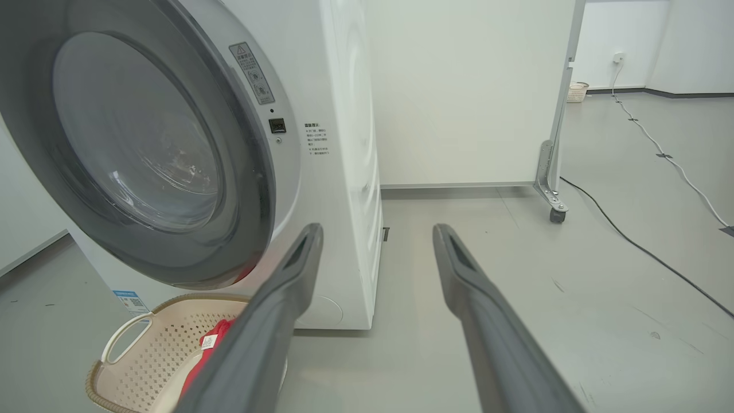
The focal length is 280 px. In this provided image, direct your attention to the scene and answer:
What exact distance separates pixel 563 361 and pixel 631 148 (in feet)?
4.760

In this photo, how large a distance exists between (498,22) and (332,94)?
26.82 inches

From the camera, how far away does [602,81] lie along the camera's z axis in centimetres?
240.6

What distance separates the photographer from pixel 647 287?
0.661 metres

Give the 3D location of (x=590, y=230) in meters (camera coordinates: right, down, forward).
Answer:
(0.705, 0.012, 0.873)

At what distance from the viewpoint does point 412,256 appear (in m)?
0.843

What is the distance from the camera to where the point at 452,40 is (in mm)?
786

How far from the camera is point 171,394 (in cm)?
52.3

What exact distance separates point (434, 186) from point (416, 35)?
490mm

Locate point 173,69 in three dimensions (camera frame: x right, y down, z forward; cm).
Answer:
(-20.8, -17.0, 29.8)

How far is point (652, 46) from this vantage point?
2161 mm

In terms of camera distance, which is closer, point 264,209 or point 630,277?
point 264,209

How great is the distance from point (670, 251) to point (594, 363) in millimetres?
515

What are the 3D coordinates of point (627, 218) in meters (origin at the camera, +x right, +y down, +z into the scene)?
(0.860, -0.027, 0.905)

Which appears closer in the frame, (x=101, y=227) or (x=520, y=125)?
(x=101, y=227)

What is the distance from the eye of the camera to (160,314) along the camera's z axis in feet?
1.776

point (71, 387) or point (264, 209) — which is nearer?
point (264, 209)

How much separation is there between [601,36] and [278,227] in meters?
3.159

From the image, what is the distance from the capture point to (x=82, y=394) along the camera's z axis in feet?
1.790

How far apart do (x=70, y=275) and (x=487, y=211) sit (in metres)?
1.440

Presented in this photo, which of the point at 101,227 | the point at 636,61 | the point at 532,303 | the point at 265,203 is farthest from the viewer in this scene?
the point at 636,61

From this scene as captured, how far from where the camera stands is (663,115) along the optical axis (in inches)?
71.03

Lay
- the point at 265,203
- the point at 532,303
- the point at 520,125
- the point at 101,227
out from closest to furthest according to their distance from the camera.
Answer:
the point at 265,203 → the point at 101,227 → the point at 532,303 → the point at 520,125
